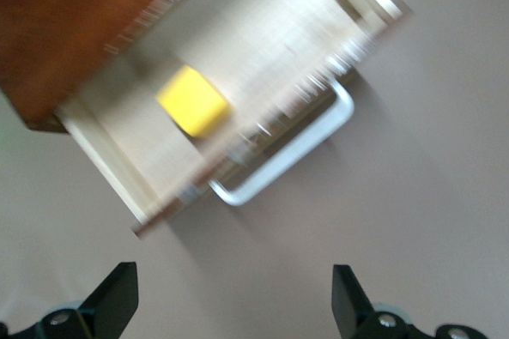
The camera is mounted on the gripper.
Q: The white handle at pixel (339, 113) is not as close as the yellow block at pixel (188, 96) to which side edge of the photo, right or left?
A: left
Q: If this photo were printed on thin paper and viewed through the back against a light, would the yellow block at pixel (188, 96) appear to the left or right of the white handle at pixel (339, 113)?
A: right
